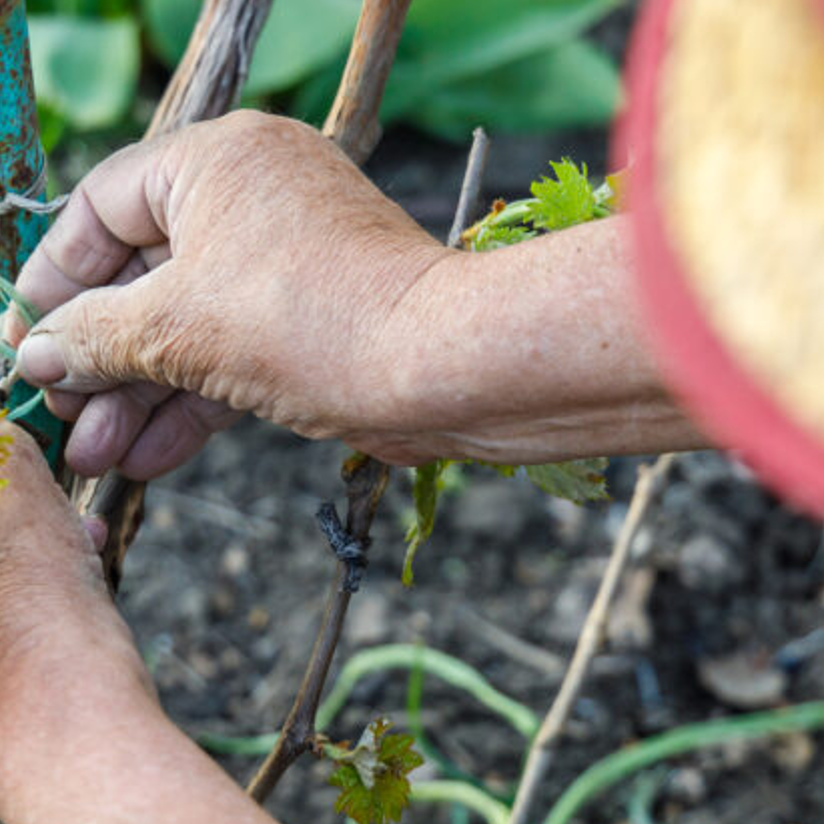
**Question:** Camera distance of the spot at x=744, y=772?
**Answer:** 1.32 m

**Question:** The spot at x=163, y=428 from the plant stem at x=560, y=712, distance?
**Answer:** 0.23 m

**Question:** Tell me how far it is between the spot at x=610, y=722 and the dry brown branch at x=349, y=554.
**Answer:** 0.45 m

